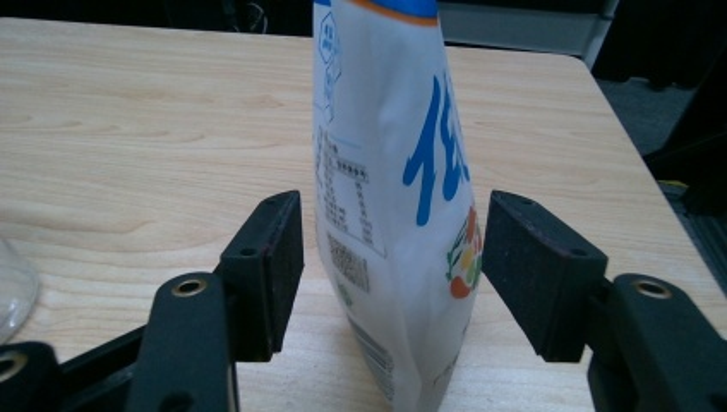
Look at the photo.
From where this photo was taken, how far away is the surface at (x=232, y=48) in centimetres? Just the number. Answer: 44.0
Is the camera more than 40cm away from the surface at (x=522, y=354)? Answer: no
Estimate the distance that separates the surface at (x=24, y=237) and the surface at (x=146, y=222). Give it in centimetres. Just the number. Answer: 7.0
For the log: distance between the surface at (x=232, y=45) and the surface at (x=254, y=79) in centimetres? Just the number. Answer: 10.7
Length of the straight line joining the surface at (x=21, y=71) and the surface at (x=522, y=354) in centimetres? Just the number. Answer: 54.1
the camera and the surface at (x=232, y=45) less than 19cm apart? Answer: no
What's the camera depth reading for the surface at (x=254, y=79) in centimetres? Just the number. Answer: 37.9
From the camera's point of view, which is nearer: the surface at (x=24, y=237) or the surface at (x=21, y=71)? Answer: surface at (x=24, y=237)
